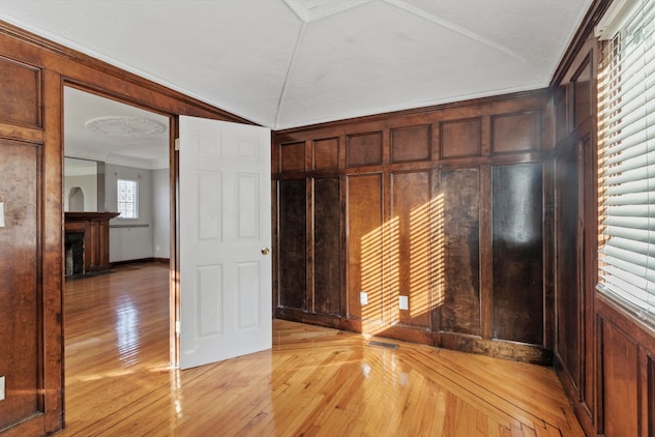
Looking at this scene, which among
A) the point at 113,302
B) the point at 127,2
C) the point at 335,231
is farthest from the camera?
the point at 113,302

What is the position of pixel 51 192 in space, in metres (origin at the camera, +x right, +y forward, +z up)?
(-1.60, 1.85, 0.15)

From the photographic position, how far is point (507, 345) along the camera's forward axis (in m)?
2.71

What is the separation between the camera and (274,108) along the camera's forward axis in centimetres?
327

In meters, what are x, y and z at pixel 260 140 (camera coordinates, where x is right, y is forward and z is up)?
(-0.62, 2.96, 0.72)

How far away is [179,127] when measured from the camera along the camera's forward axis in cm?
257

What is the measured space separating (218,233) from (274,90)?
1.37 m

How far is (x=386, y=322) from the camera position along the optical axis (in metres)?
3.17

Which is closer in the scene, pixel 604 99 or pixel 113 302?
pixel 604 99

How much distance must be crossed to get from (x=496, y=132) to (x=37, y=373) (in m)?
3.60

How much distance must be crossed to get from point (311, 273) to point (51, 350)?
2.23 m

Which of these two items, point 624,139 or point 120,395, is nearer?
point 624,139

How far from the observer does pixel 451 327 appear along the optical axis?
9.52ft

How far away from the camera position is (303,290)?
11.9 feet

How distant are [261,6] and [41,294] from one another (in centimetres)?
207

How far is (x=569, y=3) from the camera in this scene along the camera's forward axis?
170cm

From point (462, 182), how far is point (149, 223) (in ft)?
26.9

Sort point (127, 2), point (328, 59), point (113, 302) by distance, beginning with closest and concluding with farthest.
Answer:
point (127, 2)
point (328, 59)
point (113, 302)

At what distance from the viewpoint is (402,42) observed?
2208mm

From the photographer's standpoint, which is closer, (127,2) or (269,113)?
(127,2)

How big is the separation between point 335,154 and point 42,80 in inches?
92.3

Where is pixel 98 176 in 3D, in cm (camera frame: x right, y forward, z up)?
(-521, 730, 96)

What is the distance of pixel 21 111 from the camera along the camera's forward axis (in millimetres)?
1746
